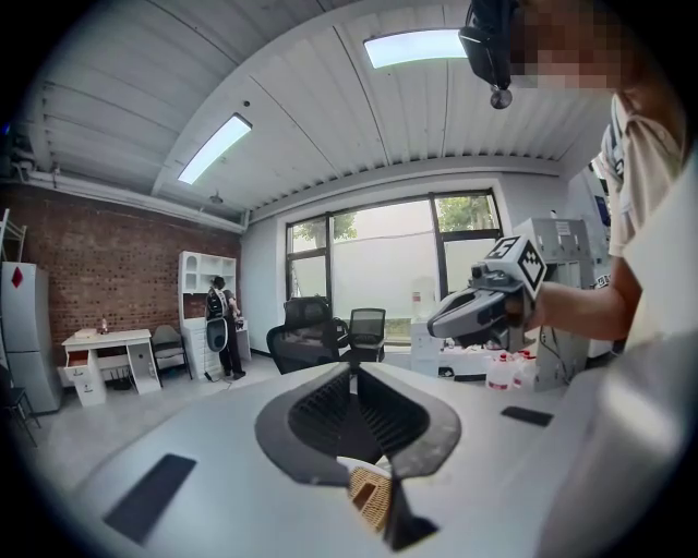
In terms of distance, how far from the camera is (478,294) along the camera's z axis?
0.630 feet

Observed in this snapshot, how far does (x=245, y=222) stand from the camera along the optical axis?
2.93 meters

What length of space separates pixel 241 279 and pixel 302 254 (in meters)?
1.55

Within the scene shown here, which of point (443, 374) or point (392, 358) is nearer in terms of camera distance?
point (443, 374)

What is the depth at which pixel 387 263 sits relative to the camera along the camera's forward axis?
2.43m

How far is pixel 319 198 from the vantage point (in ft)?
8.21

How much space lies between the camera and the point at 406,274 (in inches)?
91.66

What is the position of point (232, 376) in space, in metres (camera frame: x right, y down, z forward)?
(-1.772, 1.461, 1.941)

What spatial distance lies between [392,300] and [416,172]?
6.034 feet

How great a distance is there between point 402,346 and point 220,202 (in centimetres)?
334.9

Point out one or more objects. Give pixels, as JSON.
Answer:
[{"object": "box", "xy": [371, 496]}]

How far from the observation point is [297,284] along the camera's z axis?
3024 millimetres

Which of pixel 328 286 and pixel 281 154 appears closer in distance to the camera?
pixel 281 154

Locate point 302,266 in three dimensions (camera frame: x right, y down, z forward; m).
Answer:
(-0.896, -0.254, 2.991)

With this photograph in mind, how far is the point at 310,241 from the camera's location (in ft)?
9.73

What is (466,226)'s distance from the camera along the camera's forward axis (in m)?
2.03

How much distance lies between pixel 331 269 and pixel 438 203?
2017 mm

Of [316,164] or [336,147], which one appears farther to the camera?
[316,164]
